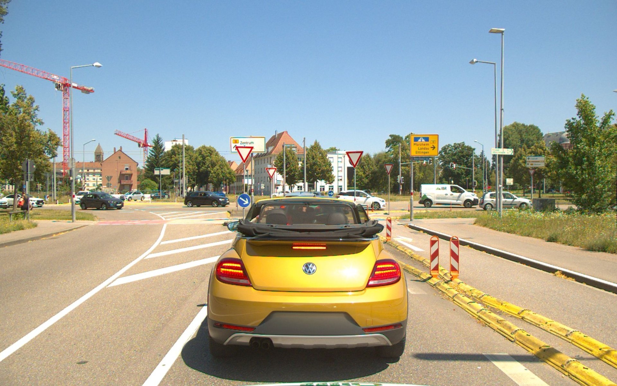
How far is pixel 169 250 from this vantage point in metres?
13.8

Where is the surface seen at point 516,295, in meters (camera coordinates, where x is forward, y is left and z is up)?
(7.90, -3.08, -1.52)

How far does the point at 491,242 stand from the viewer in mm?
14920

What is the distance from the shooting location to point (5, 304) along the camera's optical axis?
24.2ft

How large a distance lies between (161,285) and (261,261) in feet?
15.9

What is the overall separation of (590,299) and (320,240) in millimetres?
5301

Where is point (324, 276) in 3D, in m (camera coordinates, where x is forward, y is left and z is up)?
(4.16, -0.09, -0.66)

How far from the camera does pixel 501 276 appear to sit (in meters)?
9.73

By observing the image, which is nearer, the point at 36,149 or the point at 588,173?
the point at 588,173

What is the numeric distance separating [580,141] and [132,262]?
75.1 ft

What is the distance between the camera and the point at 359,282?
13.6ft

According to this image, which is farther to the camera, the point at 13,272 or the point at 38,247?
the point at 38,247

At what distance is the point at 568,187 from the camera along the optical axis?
2584 cm

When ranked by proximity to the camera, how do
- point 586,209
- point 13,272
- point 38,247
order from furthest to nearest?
point 586,209, point 38,247, point 13,272

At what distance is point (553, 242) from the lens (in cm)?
1444

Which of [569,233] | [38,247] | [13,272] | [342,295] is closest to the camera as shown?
[342,295]

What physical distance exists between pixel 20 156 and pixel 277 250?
3861cm

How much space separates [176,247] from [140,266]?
3712 millimetres

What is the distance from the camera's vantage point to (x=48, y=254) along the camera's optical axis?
548 inches

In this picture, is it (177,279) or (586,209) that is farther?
(586,209)

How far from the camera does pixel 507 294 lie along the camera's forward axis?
8004 mm

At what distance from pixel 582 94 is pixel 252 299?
24.9 meters

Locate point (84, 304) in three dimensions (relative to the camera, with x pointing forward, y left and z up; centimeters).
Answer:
(722, 319, -151)
